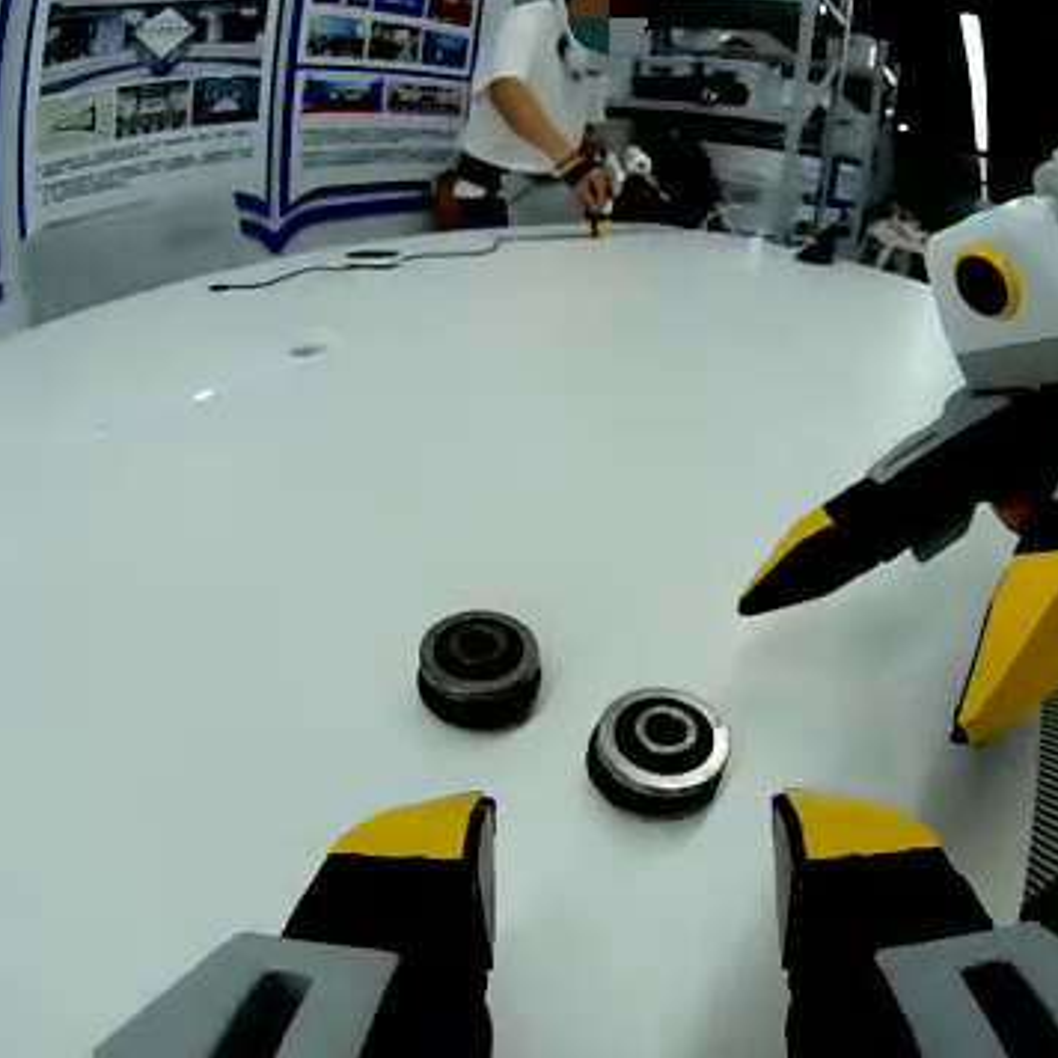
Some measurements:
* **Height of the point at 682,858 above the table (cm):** 0.0
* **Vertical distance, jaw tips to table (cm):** 6.4
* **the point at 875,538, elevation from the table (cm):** 5.8
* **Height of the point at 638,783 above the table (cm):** 1.7
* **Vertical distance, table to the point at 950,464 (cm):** 9.0
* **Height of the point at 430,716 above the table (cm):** 0.0
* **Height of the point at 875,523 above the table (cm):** 6.3
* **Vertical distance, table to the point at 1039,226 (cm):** 18.2
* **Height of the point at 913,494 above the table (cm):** 7.6
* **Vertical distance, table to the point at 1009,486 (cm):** 8.7
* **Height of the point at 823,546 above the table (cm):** 5.3
